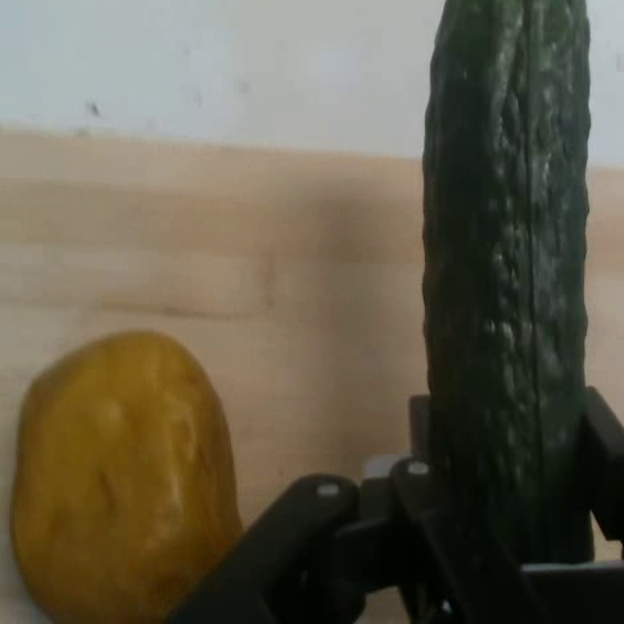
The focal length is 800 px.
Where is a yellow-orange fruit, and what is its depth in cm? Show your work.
Position in the image: (122, 470)
Edge pixels: (13, 477), (235, 477)
Size in pixels = 235 - 13 = 222 px
Real size ≈ 5.9 cm
Depth = focal length * real size / size in pixels = 800 * 5.9 / 222 = 21.3 cm
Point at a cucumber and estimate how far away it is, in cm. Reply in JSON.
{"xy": [507, 291], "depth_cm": 15.1}
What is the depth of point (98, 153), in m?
0.30
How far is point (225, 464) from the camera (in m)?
0.23
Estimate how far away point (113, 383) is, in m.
0.22
